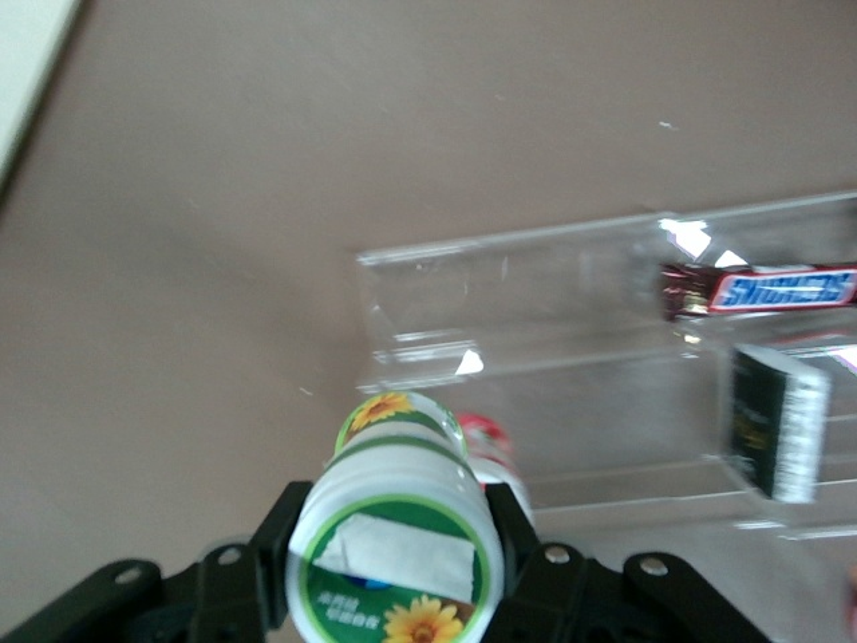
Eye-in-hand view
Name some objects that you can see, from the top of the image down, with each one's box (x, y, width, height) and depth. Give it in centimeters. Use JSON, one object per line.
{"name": "clear plastic tray", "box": [358, 193, 499, 449], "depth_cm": 41.3}
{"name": "Snickers chocolate bar", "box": [661, 263, 196, 57], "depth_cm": 35.9}
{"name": "black white small box", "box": [730, 344, 100, 158], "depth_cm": 26.9}
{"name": "red white bottle", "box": [457, 413, 76, 111], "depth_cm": 28.6}

